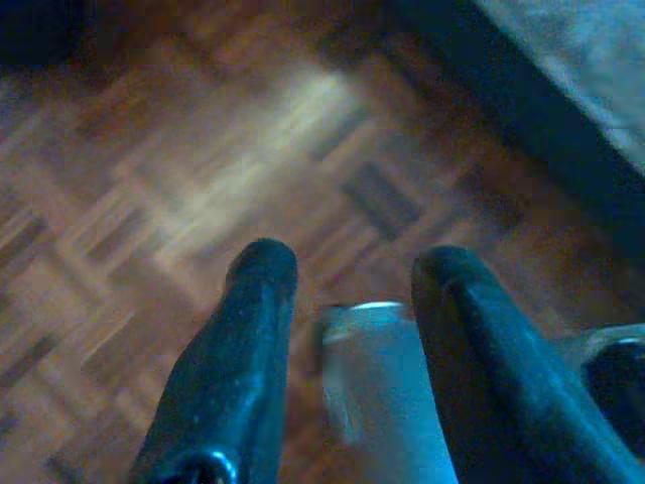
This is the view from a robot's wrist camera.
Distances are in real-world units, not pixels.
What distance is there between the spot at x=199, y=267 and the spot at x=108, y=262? ~5.9 inches
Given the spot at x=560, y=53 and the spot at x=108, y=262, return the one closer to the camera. The spot at x=560, y=53
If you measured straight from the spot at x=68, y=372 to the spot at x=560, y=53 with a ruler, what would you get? ~32.6 inches
